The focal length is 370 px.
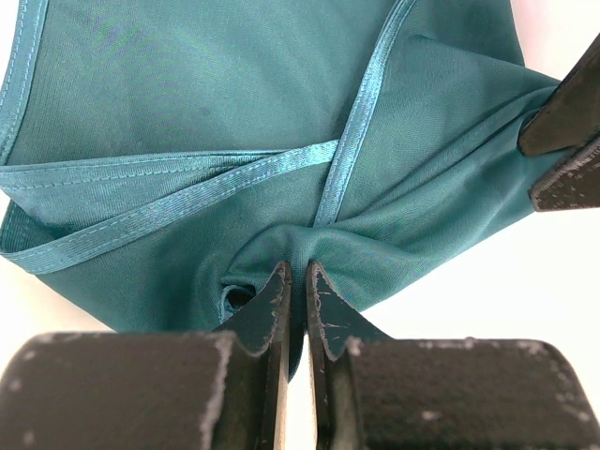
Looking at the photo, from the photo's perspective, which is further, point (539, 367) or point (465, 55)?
point (465, 55)

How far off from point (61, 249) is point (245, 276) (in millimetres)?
67

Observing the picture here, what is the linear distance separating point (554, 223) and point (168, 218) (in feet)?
0.71

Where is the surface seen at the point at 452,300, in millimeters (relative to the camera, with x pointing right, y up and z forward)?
(80, -39, 192)

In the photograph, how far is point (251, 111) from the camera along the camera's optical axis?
16.0cm

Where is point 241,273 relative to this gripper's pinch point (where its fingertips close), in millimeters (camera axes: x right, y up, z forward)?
(-24, -2, 7)

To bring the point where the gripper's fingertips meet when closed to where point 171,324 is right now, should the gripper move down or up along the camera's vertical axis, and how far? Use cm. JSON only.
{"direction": "down", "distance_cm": 2.1}

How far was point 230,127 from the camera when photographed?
0.16m

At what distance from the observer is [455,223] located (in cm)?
17.6

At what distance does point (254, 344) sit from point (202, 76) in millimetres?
124

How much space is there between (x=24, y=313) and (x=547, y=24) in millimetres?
302

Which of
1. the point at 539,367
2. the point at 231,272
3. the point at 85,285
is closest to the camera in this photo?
the point at 539,367

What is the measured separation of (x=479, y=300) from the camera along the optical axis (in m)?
0.20

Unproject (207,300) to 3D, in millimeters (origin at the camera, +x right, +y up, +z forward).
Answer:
(-39, -31, 153)

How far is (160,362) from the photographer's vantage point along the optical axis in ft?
0.11

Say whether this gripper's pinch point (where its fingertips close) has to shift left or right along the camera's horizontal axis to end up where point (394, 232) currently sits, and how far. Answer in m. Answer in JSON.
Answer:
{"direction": "right", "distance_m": 0.046}

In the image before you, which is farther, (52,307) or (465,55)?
(465,55)

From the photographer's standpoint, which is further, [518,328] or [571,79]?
[518,328]

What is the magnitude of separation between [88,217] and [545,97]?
0.22m

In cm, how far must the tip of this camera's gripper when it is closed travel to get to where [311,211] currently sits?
3.1

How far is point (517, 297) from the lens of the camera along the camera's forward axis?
8.08 inches

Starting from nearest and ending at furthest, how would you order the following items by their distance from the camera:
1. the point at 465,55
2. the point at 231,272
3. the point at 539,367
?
the point at 539,367 < the point at 231,272 < the point at 465,55

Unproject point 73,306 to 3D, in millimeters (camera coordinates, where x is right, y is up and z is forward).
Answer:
(-88, -31, 140)

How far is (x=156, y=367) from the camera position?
3.3 centimetres

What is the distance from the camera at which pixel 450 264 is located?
19.2 cm

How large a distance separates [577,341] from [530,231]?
7.6 centimetres

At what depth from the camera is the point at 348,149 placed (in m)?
0.17
